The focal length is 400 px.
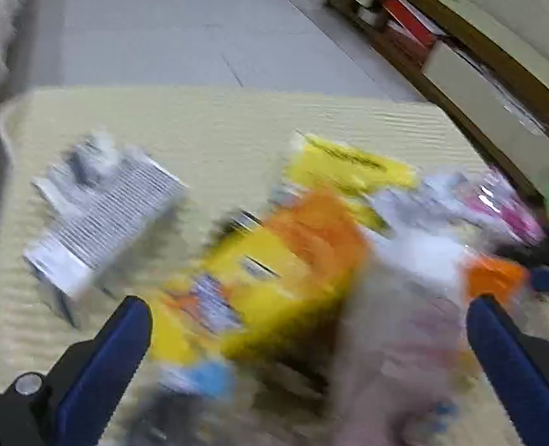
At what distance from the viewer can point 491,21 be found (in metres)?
1.378

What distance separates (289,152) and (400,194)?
12.7 centimetres

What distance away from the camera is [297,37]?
63.43 inches

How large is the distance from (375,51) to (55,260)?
183.8 cm

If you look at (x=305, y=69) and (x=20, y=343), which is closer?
(x=20, y=343)

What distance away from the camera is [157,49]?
50.72 inches

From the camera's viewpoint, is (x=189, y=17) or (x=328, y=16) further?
(x=328, y=16)

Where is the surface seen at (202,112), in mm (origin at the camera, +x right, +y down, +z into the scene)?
(-76, -113, 398)

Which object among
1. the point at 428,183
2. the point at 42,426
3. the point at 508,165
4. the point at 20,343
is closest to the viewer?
the point at 42,426

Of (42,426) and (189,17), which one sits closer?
(42,426)

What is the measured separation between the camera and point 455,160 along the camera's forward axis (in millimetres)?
468

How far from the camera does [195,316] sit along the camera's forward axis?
211 mm

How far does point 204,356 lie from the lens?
0.645 feet

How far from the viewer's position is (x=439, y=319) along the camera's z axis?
14.0 cm

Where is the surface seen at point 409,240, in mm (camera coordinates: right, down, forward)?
(53, 7, 151)

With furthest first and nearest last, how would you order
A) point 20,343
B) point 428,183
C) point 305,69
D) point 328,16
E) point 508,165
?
point 328,16 → point 305,69 → point 508,165 → point 428,183 → point 20,343

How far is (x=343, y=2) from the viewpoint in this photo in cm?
183.6

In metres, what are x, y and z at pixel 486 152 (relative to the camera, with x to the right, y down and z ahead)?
(0.811, -0.262, 1.358)

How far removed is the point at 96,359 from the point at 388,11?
185.5 cm

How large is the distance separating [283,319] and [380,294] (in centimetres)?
6.3

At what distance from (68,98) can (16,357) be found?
0.272m

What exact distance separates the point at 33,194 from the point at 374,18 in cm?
180.0

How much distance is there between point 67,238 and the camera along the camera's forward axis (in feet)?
0.692
